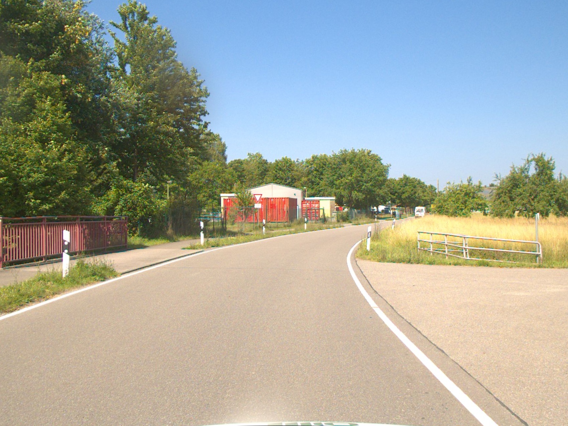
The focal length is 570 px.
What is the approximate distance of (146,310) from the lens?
891 cm

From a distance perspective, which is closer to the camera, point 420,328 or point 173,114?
point 420,328

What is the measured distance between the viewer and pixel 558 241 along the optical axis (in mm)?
26769

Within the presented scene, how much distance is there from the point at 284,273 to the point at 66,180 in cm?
845

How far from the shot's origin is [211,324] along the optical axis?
779 centimetres

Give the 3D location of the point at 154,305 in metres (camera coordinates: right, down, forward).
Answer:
(-2.10, 1.43, 9.29)

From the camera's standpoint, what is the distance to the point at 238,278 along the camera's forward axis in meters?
13.1

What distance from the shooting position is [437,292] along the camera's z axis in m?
11.6

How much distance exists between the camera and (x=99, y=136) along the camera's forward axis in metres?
28.2

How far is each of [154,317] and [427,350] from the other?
3899 mm

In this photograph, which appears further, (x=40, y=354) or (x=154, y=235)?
(x=154, y=235)

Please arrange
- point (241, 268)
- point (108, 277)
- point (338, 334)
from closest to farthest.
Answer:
point (338, 334) < point (108, 277) < point (241, 268)

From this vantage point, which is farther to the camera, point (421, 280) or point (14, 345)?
point (421, 280)

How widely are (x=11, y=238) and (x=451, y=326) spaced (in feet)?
36.4

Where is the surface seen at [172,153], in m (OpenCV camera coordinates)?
(-6.29, -3.19, 32.37)

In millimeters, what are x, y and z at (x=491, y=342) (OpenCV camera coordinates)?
(2541, 1506, 7018)

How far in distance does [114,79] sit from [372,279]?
2243 cm

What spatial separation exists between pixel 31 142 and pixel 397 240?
56.6 feet

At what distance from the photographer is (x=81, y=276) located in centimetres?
1221

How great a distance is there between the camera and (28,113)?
19.2m

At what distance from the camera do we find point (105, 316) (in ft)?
27.5

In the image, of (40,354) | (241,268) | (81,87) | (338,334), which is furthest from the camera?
(81,87)

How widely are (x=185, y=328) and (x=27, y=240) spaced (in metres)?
12.2
